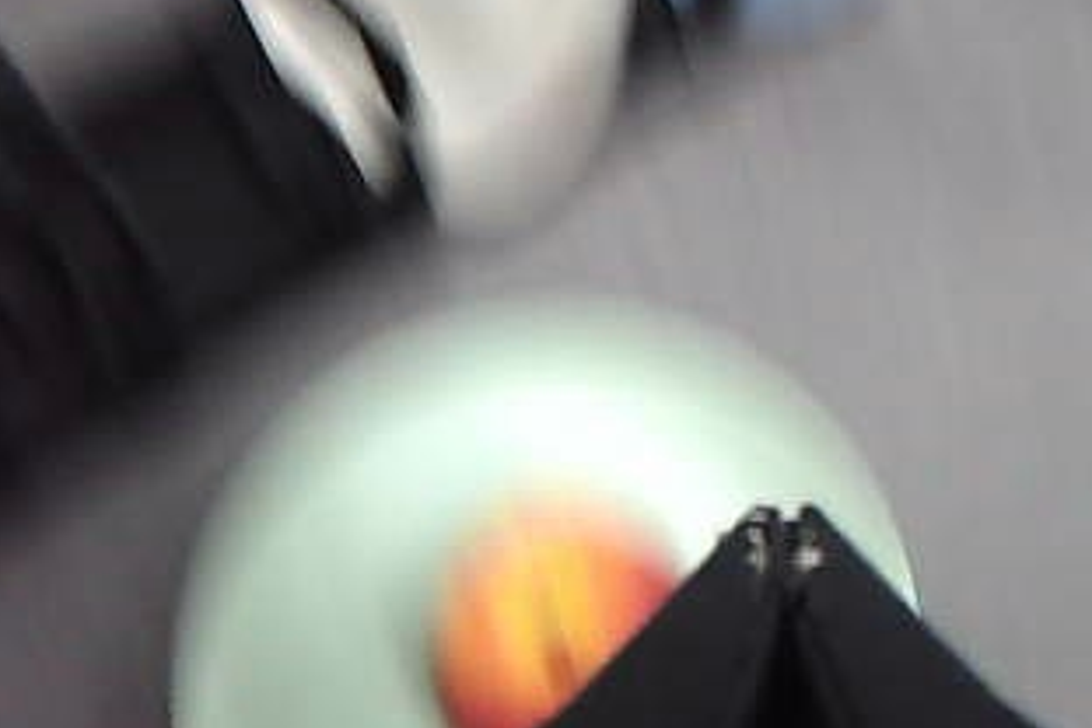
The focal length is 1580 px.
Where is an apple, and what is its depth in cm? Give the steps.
Location: (537, 614)
Opposite edges: (438, 699), (621, 516)
Size in pixels = sqrt((621 - 438)^2 + (699 - 516)^2) = 259 px
Actual size ≈ 6.3 cm
Depth = focal length * actual size / size in pixels = 1580 * 6.3 / 259 = 38.4 cm
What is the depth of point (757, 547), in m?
0.122
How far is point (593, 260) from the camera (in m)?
0.534
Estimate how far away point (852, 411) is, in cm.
51.3
